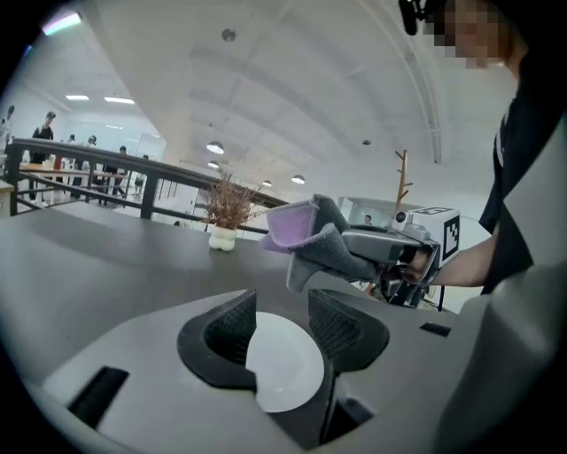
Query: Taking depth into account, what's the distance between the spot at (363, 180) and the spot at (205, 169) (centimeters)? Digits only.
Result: 699.7
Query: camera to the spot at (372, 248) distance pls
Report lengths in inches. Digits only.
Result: 5.3
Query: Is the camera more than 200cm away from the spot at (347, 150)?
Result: yep
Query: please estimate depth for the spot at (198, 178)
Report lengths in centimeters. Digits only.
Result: 59.4
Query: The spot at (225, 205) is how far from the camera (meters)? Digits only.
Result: 0.417
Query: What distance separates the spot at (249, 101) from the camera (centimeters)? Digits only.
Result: 280.3
